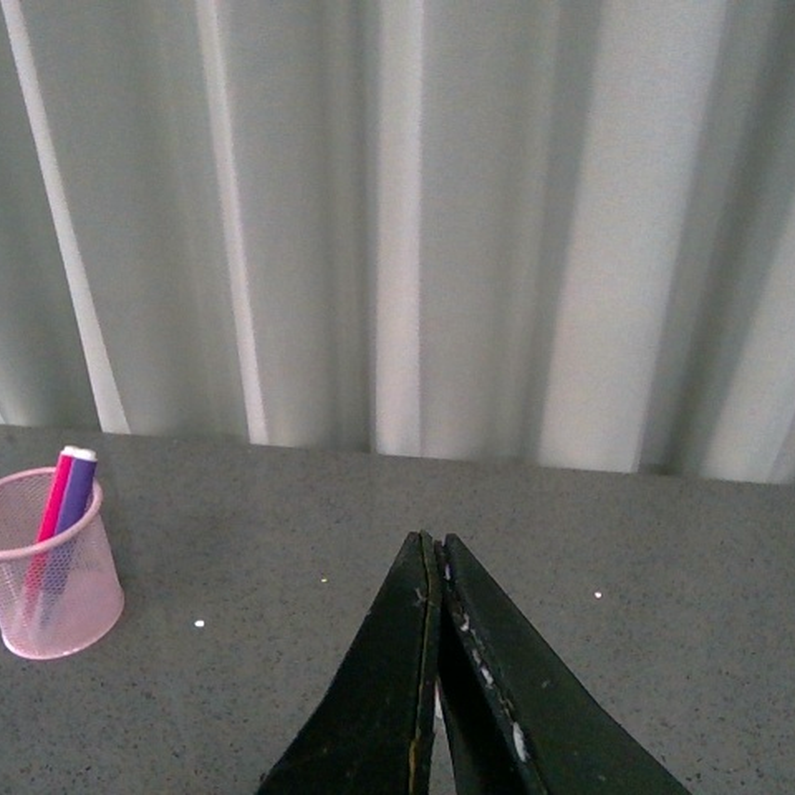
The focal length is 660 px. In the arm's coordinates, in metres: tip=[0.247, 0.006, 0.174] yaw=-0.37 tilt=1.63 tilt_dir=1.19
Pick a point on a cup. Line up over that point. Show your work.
Cup: pixel (38, 563)
Spot straight below the gripper: below the image
Gap right in the image: about -0.207 m
Gap up in the image: about 0.229 m
Image right, in the arm's axes = (cos(yaw), sin(yaw)) = (cos(-0.37), sin(-0.37)) = (0.932, -0.362)
Image up, in the arm's axes = (-sin(yaw), cos(yaw)) = (0.362, 0.932)
Move = gap right * image right + gap up * image up = -0.207 * (0.932, -0.362) + 0.229 * (0.362, 0.932) = (-0.110, 0.288) m
Target = tip + move = (0.247, 0.006) + (-0.110, 0.288) = (0.137, 0.294) m
Length of the move = sqrt((-0.110)^2 + 0.288^2) = 0.308 m
Lined up already (within 0.02 m)? 0.308 >= 0.02, so no
